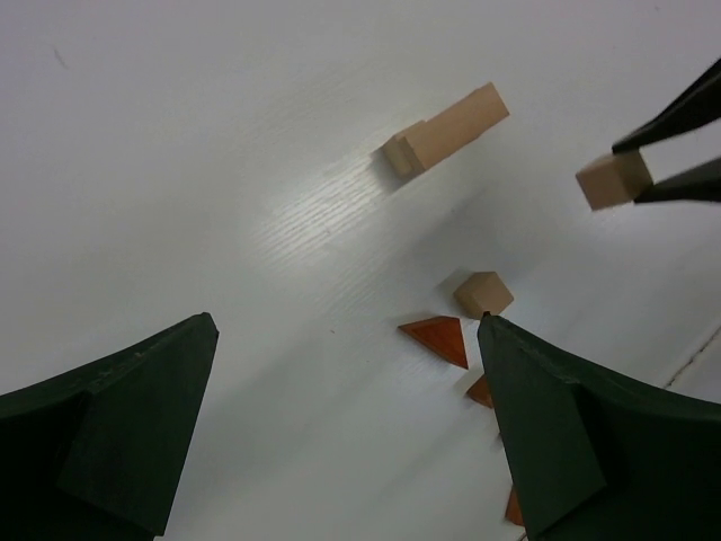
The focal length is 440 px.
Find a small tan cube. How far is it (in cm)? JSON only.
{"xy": [484, 292], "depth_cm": 35.1}
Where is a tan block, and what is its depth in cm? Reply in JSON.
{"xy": [612, 180], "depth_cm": 28.2}
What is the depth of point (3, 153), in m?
0.286
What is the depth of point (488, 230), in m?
0.386
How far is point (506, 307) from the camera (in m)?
0.355
